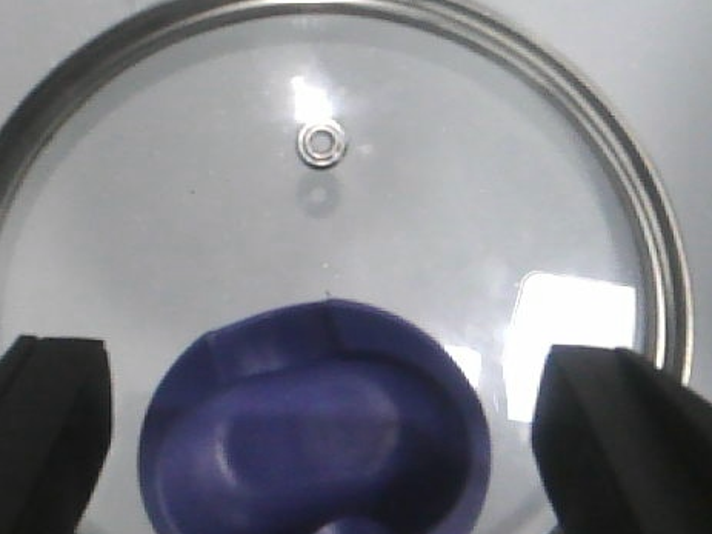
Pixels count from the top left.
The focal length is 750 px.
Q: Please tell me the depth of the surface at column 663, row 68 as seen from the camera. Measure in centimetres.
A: About 17.2 centimetres.
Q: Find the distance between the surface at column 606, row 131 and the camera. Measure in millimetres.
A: 171 millimetres or so.
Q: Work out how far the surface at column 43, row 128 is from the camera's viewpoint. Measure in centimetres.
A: Around 16.7 centimetres.
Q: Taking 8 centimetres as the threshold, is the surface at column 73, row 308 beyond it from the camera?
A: Yes
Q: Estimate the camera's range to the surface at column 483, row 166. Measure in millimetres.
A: The camera is 175 millimetres from the surface at column 483, row 166.
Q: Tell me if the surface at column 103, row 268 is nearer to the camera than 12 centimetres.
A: No
